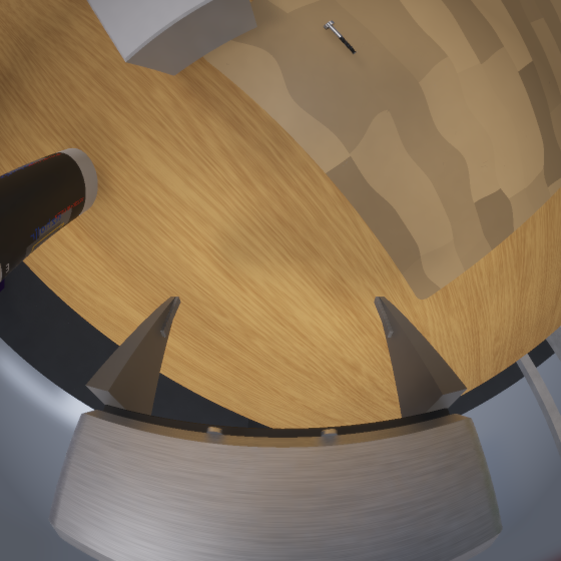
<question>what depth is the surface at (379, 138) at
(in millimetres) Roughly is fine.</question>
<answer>126 mm</answer>
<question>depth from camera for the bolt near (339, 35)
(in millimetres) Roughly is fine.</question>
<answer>85 mm</answer>
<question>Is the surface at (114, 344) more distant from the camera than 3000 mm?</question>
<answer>no</answer>
